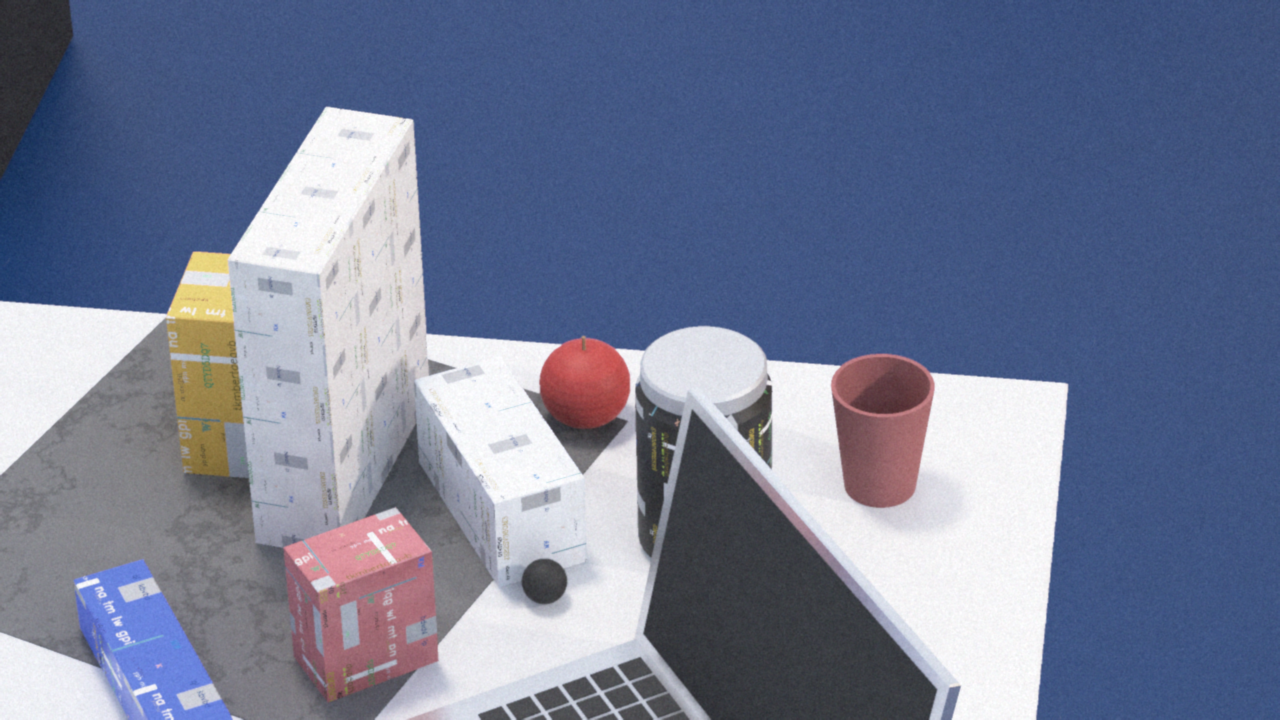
### For a two-finger grasp, how wide is the cup, in feet?
~0.2 feet

### Depth of the ball from the viewer, in feet?
~7.8 feet

### What's the real length of the cup, longest dimension, in feet?
~0.3 feet

### Report the longest visible dimension of the box at (500,469). (in feet)
~0.5 feet

### Camera-to-box at (500,469) range, in feet?
~7.8 feet

